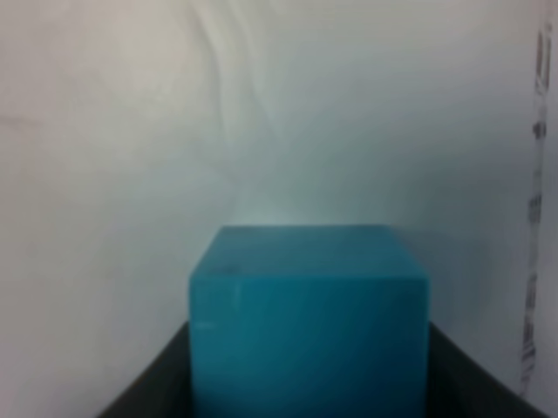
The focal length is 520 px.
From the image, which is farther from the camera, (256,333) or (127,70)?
(127,70)

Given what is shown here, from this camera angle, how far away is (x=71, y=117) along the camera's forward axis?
4.50 inches

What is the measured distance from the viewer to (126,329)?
0.12 metres

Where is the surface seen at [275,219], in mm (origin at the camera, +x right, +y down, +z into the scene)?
(0, 2, 122)

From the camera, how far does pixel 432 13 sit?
0.11 metres

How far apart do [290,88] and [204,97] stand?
0.062 feet

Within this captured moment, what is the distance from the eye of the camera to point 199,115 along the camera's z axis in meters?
0.12

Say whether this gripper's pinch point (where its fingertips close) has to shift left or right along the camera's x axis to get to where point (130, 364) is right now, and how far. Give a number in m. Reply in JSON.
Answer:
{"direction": "left", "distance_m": 0.040}

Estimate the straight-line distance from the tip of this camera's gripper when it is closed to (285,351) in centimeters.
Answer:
2.8

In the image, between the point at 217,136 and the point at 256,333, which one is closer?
the point at 256,333

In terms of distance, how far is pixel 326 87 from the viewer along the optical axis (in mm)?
115

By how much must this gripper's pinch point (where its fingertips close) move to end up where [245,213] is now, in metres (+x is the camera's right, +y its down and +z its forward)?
(-0.012, -0.030, 0.002)

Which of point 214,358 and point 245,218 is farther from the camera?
point 245,218

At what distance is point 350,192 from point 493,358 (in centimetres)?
4.7

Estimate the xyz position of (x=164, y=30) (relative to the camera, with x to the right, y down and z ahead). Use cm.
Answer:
(-2.4, -3.8, 11.1)

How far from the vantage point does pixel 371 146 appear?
0.12 meters

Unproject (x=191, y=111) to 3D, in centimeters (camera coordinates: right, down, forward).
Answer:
(-1.9, -2.2, 11.5)

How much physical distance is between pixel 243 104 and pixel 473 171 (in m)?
0.05

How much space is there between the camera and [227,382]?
0.09 meters

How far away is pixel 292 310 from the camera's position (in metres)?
0.09

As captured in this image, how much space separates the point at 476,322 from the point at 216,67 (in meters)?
0.08

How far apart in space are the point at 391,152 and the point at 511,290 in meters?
0.04

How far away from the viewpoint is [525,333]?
0.10m
